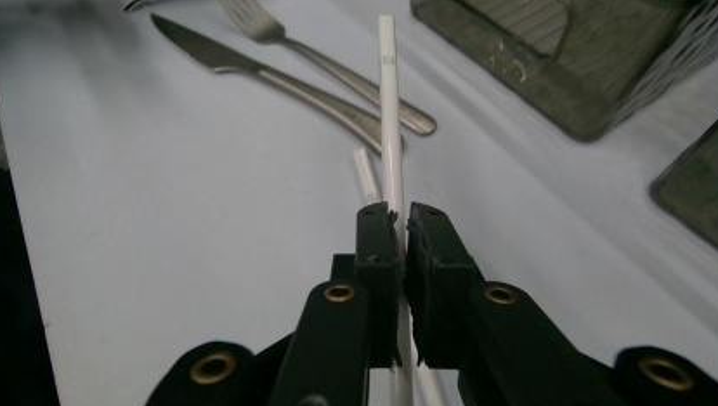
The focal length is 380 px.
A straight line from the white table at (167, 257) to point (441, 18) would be 8 in long.
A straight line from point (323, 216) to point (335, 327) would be 5 in long.
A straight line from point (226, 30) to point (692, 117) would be 11 in long.
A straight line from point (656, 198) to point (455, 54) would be 5 in long.
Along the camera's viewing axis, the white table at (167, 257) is 7 in out.
